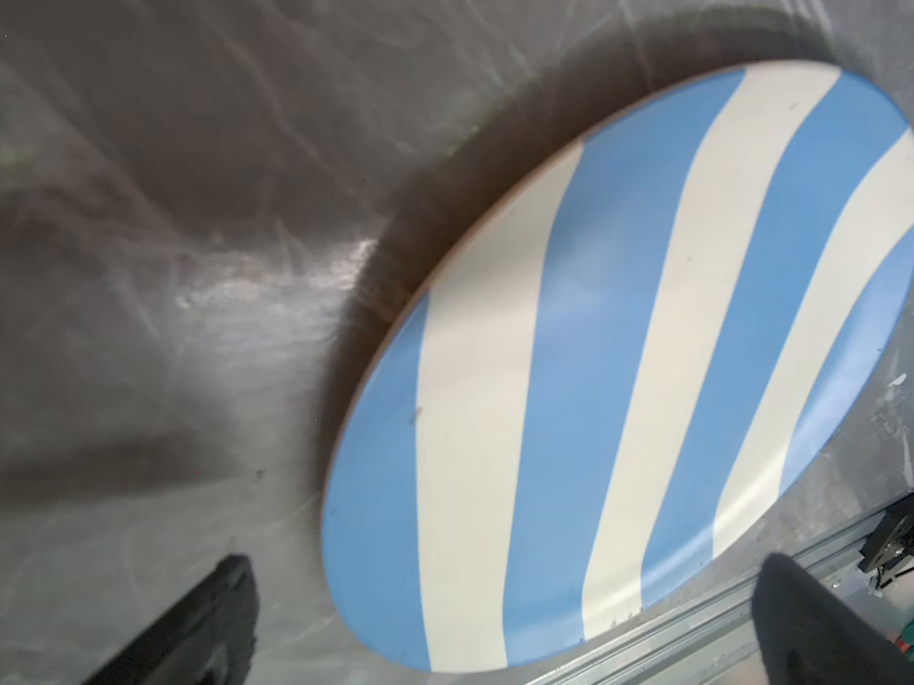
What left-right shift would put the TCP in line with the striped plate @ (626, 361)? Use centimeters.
Probably 3 cm to the right.

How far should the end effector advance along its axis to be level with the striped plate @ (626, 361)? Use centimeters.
Roughly 5 cm.

